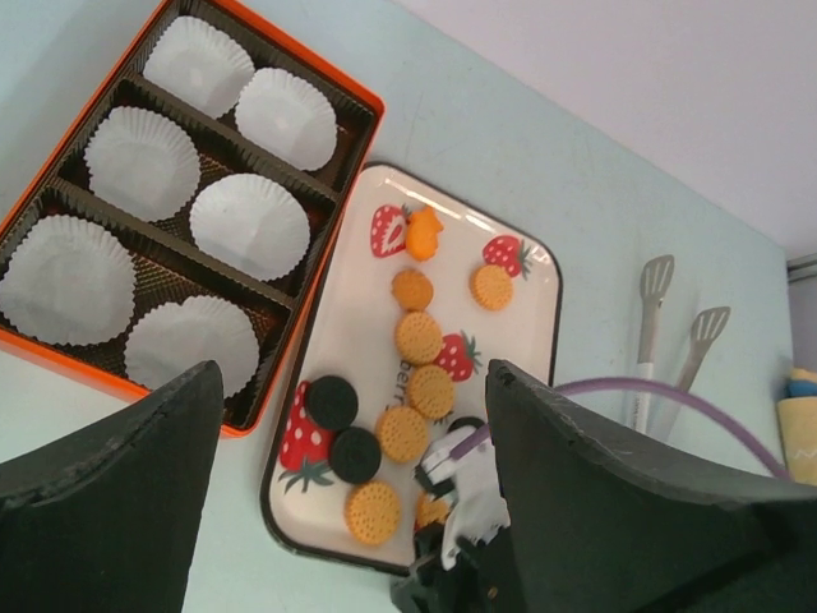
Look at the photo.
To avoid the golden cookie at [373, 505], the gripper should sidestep left.
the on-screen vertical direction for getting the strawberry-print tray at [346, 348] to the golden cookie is down
